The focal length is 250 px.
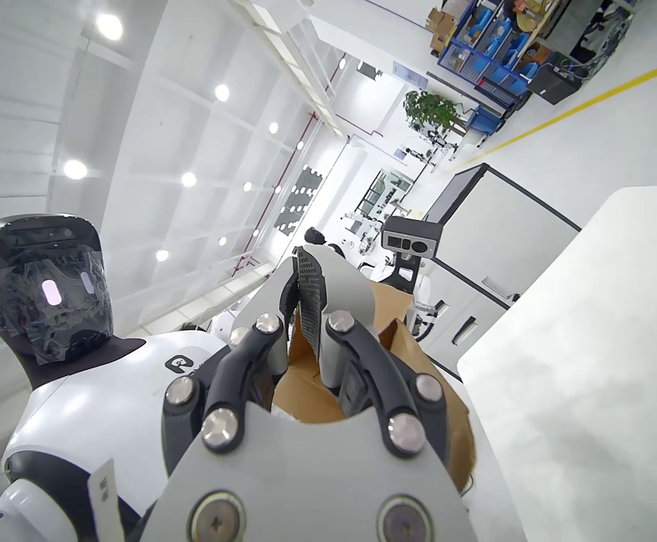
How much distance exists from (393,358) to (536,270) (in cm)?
111.1

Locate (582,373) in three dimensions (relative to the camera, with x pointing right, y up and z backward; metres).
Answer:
(0.445, -0.182, -0.380)

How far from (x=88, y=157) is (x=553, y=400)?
185.46 inches

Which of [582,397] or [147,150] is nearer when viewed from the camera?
[582,397]

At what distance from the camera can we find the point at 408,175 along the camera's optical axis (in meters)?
6.491

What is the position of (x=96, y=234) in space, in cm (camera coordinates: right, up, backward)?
(-38.2, 5.3, -41.2)

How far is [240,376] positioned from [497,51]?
555.6cm

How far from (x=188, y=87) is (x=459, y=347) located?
4.740 metres

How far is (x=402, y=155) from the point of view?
21.162 feet

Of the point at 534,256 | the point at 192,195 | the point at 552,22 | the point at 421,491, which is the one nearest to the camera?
the point at 421,491

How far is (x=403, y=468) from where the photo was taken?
2.07 inches

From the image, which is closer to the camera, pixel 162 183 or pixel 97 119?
pixel 97 119

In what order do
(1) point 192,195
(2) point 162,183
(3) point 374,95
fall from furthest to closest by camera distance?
(3) point 374,95
(1) point 192,195
(2) point 162,183

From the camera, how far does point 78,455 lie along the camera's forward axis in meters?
0.233

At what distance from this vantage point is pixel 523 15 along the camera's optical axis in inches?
113.24

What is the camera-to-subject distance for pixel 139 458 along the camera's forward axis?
0.251 metres

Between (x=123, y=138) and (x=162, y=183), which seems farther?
(x=162, y=183)

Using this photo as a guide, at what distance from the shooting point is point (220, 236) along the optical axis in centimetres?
584.6

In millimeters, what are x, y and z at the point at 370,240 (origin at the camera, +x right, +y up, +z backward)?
(1353, 642, -6596)

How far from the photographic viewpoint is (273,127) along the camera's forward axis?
18.268 ft

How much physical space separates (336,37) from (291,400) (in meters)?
6.063

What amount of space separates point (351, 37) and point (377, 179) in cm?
320.5

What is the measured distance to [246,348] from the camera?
0.263 feet
